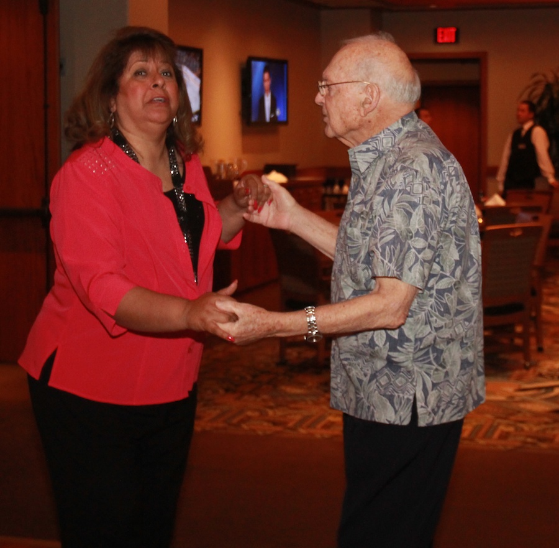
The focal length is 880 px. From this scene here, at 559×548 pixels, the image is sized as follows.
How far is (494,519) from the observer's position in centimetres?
381

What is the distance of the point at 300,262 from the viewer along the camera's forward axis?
6.43 metres

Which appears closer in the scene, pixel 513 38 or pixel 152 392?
pixel 152 392

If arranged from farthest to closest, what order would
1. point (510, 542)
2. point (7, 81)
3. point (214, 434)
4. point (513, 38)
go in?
point (513, 38) → point (7, 81) → point (214, 434) → point (510, 542)

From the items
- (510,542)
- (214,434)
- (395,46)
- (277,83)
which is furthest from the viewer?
(277,83)

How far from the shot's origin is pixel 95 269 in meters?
2.19

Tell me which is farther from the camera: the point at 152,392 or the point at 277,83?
the point at 277,83

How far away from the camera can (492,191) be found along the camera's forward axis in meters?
14.7

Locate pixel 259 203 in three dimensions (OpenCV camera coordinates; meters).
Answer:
(-0.06, -0.22, 2.82)

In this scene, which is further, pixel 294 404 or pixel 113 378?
pixel 294 404

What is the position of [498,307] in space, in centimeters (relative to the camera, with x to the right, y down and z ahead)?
(161, 25, 649)

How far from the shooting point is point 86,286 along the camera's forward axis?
2203 mm

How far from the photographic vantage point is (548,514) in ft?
12.6

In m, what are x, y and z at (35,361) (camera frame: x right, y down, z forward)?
(-0.66, 0.24, 2.40)

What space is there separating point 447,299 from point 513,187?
1058 centimetres

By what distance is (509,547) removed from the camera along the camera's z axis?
3520 mm

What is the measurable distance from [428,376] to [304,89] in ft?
37.5

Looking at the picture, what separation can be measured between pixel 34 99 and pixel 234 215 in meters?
3.67

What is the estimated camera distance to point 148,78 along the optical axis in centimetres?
249

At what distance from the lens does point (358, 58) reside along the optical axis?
2213mm

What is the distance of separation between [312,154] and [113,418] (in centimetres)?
1154

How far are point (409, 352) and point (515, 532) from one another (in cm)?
187

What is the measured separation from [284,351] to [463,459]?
91.7 inches
